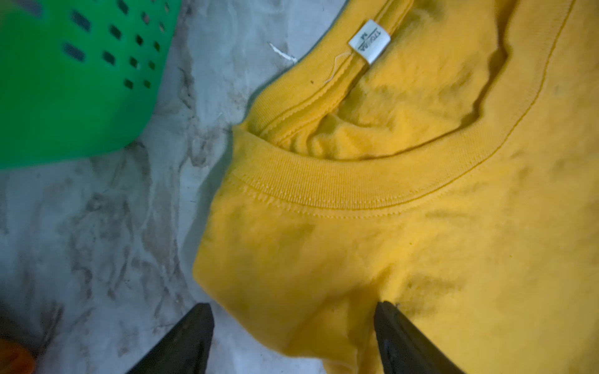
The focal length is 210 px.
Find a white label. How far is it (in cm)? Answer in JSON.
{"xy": [371, 39], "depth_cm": 10.1}
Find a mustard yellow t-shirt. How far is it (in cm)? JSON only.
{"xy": [410, 187], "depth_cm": 10.0}
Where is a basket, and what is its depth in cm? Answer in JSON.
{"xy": [84, 51], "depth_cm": 6.3}
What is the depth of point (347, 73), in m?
0.10
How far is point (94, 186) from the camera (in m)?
0.11
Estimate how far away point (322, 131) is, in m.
0.10
